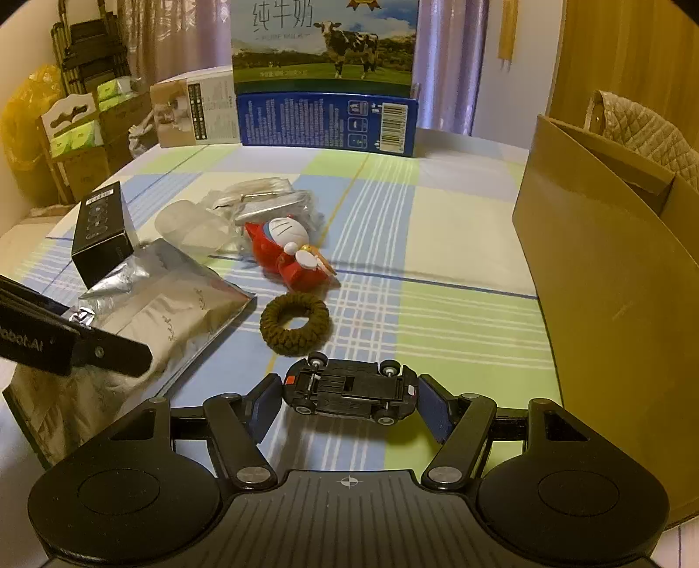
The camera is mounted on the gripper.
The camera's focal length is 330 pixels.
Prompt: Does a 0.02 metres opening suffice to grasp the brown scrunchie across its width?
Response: No.

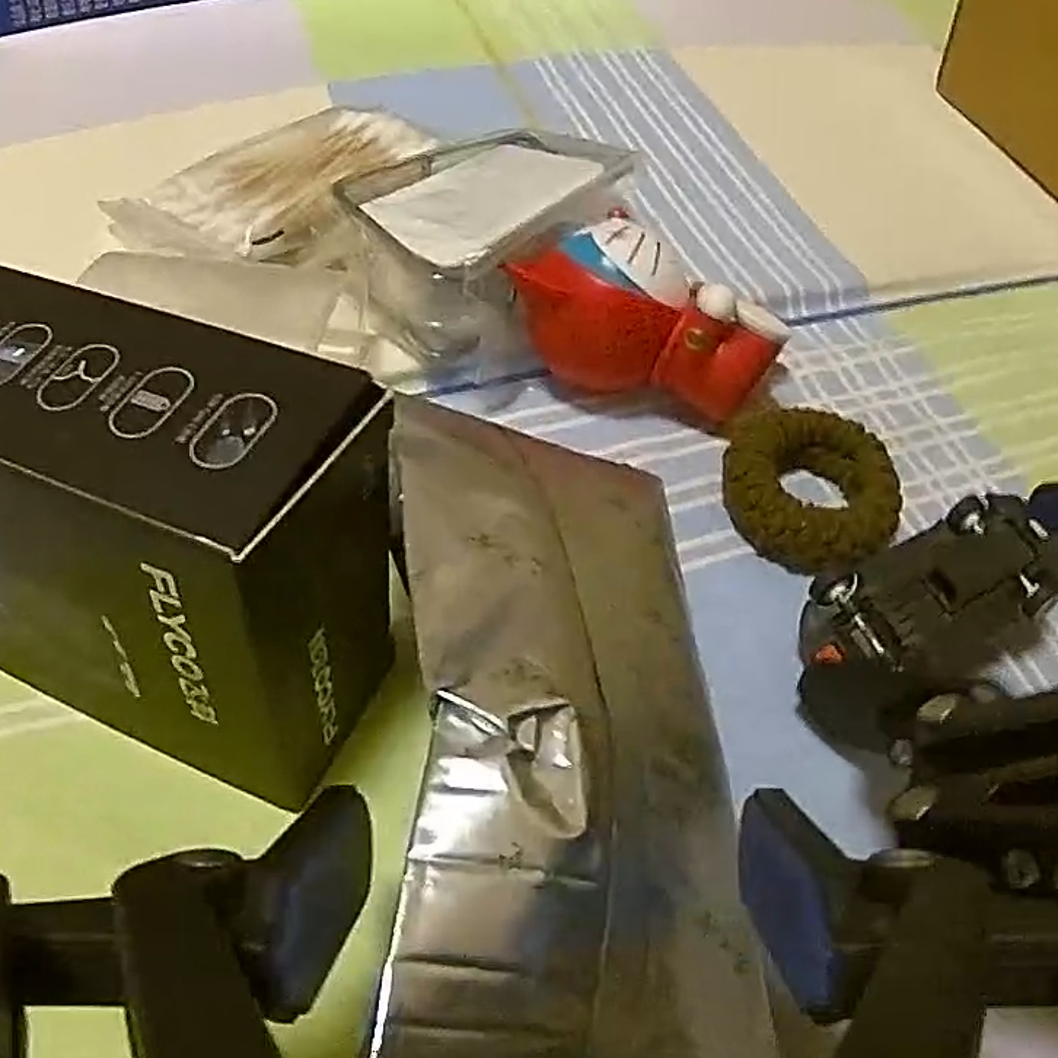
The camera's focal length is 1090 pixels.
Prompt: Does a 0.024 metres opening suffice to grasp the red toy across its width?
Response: No.

